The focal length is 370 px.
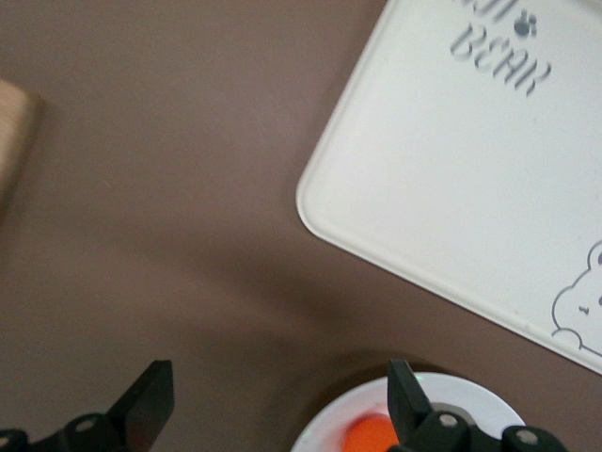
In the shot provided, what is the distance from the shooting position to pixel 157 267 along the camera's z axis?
12.08 inches

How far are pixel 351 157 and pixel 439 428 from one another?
230mm

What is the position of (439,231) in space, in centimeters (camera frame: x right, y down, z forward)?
(11.5, 0.1, 30.9)

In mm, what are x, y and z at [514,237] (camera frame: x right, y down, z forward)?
(181, 7, 312)

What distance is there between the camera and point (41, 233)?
0.300 metres

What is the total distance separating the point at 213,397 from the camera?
322mm

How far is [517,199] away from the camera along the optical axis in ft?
1.012

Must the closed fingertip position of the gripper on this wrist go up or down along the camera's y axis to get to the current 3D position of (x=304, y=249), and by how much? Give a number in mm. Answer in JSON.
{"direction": "up", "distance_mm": 46}

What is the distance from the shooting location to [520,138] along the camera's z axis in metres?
0.303

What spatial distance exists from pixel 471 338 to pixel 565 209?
0.452ft

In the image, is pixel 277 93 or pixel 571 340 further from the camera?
pixel 571 340

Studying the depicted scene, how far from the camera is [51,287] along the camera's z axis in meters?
0.305

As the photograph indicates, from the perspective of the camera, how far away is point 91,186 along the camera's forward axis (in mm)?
297

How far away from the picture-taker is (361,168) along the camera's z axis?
0.301 meters

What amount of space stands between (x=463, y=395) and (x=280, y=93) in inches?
11.44

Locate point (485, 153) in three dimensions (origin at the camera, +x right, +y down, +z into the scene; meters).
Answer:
(0.152, -0.064, 0.303)

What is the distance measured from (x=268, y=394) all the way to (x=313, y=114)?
24.5 centimetres

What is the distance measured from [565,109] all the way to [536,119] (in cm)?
2.5

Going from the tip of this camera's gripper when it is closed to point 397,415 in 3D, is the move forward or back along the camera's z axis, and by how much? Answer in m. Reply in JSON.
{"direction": "back", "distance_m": 0.031}

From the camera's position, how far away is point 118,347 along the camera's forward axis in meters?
0.313

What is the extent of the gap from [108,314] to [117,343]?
1.05 inches

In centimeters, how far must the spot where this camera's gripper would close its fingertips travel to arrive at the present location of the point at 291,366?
16.8

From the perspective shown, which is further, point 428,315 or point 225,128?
point 428,315

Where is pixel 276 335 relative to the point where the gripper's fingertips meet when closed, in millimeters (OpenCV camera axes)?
(-14, 30, 153)
